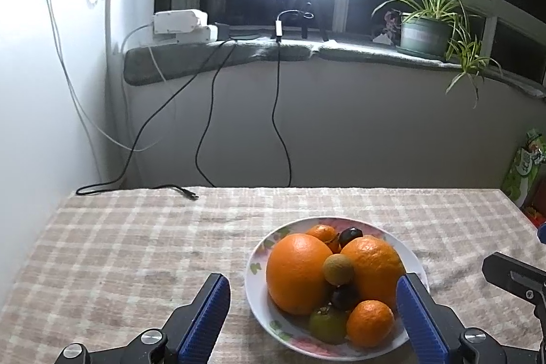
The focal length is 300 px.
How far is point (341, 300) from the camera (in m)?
0.23
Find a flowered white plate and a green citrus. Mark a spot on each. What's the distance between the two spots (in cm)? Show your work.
Flowered white plate: at (256, 265), depth ~ 27.8 cm
Green citrus: at (327, 324), depth ~ 21.9 cm
Offset in the image plane ~ 7.5 cm
Depth offset = 27.8 - 21.9 = 5.9 cm
Straight-line distance = sqrt(offset in the image plane**2 + depth offset**2) = sqrt(7.5**2 + 5.9**2) = 9.5 cm
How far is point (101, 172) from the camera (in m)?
0.52
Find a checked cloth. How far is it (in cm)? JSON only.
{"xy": [127, 256], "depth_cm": 29.6}
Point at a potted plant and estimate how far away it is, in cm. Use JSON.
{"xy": [424, 30], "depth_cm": 61.5}
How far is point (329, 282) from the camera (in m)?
0.23
